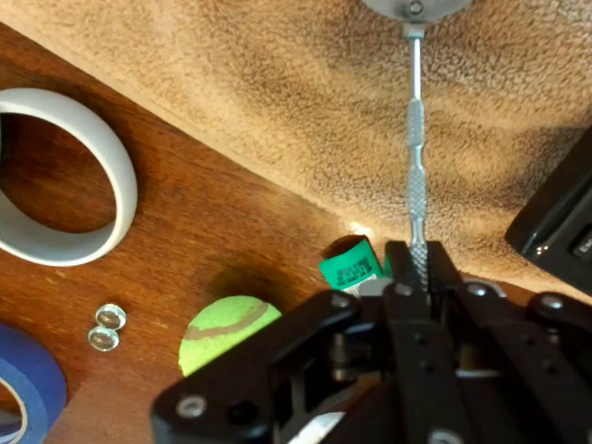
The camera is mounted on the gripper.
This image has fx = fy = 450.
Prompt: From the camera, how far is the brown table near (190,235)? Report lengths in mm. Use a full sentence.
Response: The distance from the camera to the brown table near (190,235) is 272 mm.

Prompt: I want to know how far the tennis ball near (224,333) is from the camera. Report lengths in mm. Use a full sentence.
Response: The camera depth at the tennis ball near (224,333) is 241 mm.

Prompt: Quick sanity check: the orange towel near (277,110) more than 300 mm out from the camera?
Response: no

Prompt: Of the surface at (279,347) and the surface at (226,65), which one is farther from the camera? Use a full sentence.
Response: Comparing the surface at (279,347) and the surface at (226,65), the more distant object is the surface at (226,65).

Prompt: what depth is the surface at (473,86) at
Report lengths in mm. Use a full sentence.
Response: Relative to the camera, the surface at (473,86) sits at a depth of 202 mm.

